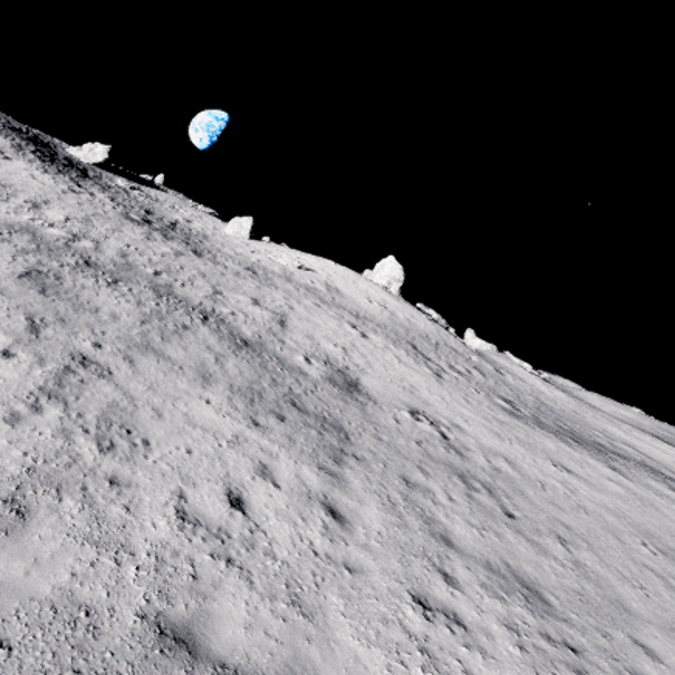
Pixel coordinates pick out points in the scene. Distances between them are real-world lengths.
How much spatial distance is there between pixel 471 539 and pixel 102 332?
432 inches

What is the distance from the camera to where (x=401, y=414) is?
680 inches

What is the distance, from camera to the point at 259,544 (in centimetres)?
844

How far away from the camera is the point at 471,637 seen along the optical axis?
26.5 ft

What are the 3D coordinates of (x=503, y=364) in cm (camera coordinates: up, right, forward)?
(-238, 1513, 4374)

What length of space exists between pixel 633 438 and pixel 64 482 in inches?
1402

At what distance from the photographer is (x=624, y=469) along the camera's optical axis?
22040mm

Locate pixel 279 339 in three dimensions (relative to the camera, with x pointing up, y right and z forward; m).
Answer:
(-0.04, -2.24, 20.30)

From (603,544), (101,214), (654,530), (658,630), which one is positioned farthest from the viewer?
(101,214)

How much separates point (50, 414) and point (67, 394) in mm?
939

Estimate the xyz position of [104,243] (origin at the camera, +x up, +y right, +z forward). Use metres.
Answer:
(4.42, -10.65, 23.76)

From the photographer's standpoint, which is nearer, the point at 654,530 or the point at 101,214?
the point at 654,530

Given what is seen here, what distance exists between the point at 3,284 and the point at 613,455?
2615 cm

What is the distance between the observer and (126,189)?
151 ft

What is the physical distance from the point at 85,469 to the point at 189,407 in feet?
11.4

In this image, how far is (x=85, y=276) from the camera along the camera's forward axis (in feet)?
60.3

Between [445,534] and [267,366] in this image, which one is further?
[267,366]

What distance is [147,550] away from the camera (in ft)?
24.6

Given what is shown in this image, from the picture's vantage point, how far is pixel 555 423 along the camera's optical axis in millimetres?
26567

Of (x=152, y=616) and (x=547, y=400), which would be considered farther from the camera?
(x=547, y=400)

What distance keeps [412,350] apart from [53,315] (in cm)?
1945

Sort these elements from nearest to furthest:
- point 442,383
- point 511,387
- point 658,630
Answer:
point 658,630 < point 442,383 < point 511,387

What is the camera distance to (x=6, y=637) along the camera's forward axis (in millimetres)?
5651
